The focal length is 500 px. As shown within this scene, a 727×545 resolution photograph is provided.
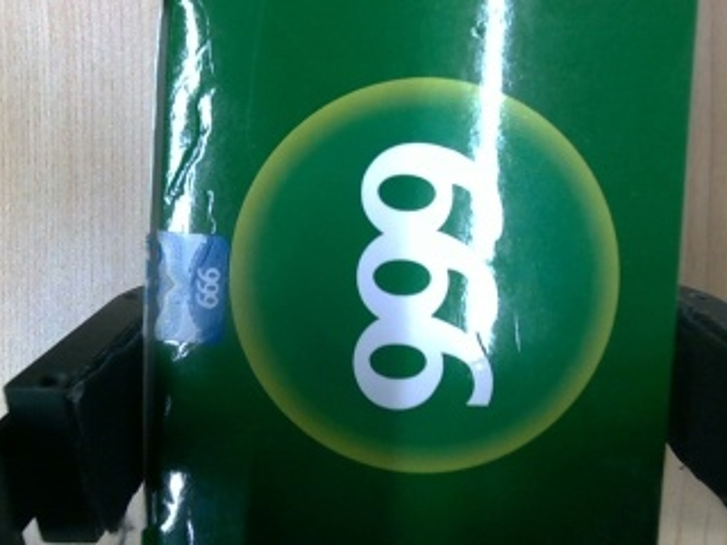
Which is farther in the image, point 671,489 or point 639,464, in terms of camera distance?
point 671,489

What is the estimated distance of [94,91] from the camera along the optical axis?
14.2 centimetres

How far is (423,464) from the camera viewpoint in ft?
0.200

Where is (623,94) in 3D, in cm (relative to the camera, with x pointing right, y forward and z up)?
(3.1, 5.8, 2.1)

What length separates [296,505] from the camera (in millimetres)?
62

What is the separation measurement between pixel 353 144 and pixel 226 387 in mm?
33

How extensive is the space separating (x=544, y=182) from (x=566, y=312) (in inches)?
0.63

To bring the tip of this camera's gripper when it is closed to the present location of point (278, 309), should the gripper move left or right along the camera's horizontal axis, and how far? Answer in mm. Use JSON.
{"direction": "left", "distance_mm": 20}

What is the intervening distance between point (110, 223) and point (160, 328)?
9.7cm

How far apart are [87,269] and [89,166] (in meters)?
0.030

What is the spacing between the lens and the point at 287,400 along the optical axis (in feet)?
0.199

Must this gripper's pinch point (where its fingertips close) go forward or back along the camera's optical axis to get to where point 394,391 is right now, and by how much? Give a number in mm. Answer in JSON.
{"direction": "back", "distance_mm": 52}

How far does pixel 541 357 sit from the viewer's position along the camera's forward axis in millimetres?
60

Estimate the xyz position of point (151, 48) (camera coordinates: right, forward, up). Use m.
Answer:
(-0.060, 0.140, 0.064)

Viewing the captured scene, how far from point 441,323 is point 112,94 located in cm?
12.8

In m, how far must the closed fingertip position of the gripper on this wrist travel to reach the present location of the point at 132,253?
0.082

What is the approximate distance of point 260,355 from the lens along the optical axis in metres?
0.060

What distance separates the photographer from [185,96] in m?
0.058

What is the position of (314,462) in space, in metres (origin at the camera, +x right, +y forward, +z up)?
(-0.006, 0.061, -0.023)

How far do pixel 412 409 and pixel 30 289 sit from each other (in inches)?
5.23

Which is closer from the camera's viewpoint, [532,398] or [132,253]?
[532,398]

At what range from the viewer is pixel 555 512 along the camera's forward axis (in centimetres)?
6.2

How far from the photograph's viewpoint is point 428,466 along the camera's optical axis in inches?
2.40

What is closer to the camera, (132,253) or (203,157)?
(203,157)

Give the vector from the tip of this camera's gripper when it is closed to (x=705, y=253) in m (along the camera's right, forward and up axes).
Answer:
(0.092, 0.033, 0.012)
